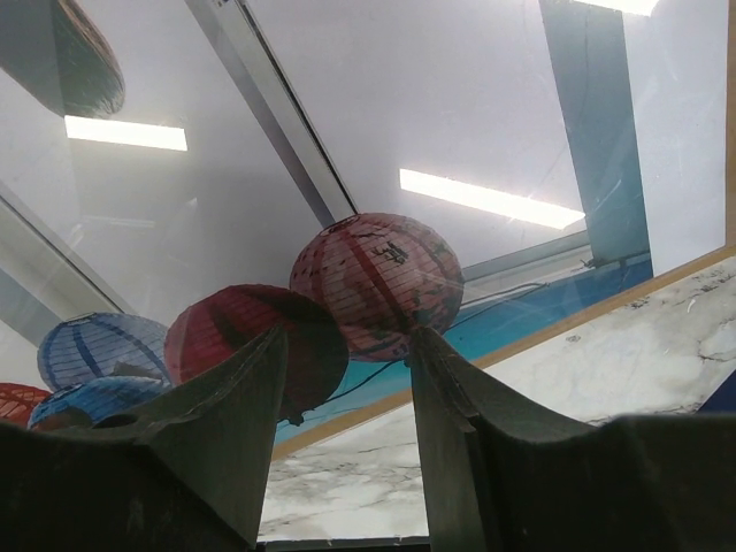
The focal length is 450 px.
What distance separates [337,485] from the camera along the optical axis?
0.215 meters

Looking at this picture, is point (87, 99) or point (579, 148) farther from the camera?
point (579, 148)

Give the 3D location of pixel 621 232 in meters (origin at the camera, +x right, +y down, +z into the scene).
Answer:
(0.085, -0.016, 0.152)

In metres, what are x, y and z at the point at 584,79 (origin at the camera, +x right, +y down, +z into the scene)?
(0.058, -0.055, 0.122)

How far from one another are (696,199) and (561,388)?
0.311 ft

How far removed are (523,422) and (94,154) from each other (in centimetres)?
11.5

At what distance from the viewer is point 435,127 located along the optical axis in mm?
122

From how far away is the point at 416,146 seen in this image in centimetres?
12.4

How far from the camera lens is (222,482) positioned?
0.080 meters

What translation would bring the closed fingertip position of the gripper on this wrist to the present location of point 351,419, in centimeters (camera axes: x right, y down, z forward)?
(-0.2, 3.7, 3.2)

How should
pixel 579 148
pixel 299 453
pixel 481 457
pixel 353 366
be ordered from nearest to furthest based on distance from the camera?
pixel 481 457 < pixel 579 148 < pixel 353 366 < pixel 299 453

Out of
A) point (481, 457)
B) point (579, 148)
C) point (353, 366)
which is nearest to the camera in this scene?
point (481, 457)

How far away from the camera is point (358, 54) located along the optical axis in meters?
0.109

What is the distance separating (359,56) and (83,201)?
8.1 centimetres

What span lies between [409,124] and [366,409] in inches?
4.35

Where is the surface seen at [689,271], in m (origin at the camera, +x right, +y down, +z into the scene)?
(0.122, -0.004, 0.170)

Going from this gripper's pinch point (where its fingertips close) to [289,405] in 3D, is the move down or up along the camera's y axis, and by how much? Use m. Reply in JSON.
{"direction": "down", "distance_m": 0.027}

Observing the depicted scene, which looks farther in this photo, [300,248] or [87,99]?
[300,248]

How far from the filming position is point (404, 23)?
0.107 metres

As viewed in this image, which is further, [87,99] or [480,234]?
[480,234]

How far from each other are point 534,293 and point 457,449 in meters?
0.096

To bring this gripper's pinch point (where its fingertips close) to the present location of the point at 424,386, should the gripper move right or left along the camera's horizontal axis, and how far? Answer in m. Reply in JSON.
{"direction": "right", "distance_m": 0.020}

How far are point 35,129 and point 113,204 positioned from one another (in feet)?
0.076

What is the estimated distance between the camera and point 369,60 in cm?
11.0

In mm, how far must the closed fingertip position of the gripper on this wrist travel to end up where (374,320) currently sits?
10

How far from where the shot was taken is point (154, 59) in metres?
0.103

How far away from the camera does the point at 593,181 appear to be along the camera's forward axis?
139 millimetres
